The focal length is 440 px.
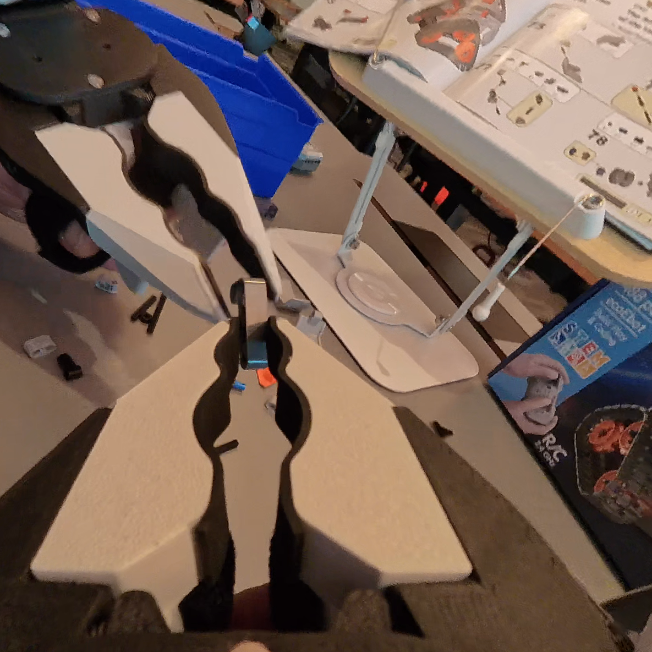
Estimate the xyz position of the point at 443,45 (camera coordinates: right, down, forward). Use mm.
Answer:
(80, -206, 370)

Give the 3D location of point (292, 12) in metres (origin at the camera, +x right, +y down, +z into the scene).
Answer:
(-0.387, -2.876, 4.387)

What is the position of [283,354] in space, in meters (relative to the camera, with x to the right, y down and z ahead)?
(-0.013, 0.008, 0.115)

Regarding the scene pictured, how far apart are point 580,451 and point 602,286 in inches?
5.33

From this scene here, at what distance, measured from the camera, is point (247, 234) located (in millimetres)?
177

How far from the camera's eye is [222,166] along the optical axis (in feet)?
0.619

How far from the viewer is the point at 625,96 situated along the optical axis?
35.6 centimetres

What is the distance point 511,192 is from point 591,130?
6.3cm

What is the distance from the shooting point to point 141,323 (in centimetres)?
28.6

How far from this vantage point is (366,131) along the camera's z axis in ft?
9.642

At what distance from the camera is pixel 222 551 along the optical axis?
19.0 centimetres

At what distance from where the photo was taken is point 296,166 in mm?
655

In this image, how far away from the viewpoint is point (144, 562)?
0.058 m

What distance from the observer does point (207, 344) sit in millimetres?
112

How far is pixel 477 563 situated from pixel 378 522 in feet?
0.048
